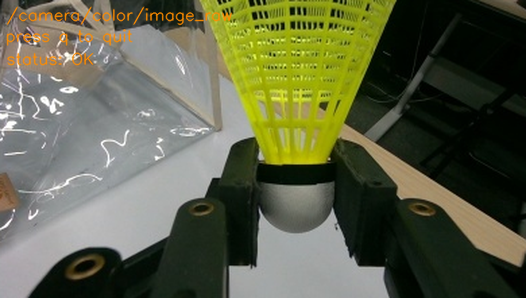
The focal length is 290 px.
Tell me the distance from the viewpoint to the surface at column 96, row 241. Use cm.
26.1
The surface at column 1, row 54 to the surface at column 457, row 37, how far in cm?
159.5
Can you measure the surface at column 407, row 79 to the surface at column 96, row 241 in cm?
188.8
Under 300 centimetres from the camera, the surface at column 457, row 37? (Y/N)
Y.
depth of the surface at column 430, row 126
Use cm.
161.0
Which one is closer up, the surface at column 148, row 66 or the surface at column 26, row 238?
surface at column 26, row 238
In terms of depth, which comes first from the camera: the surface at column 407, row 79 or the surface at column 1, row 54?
surface at column 1, row 54
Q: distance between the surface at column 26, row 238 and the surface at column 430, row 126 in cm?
178.6
